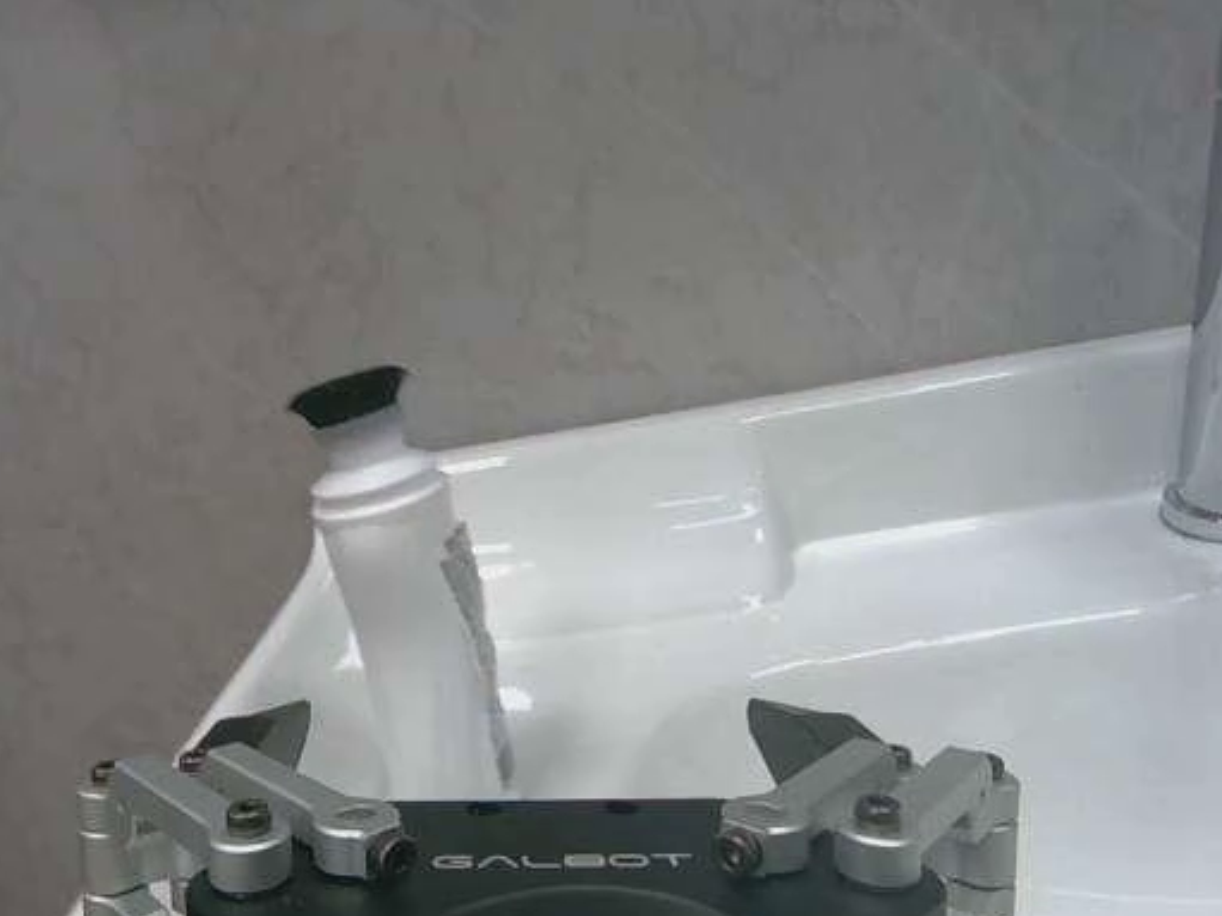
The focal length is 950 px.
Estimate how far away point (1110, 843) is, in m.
0.34
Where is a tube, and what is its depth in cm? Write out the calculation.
Position in the image: (410, 611)
Opposite edges: (344, 605), (476, 569)
Size in pixels = sqrt((476 - 344)**2 + (605 - 569)**2) = 137 px
True size ~ 3.8 cm
Depth = focal length * true size / size in pixels = 950 * 3.8 / 137 = 26.4 cm
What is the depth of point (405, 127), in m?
0.42
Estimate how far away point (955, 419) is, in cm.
41.5
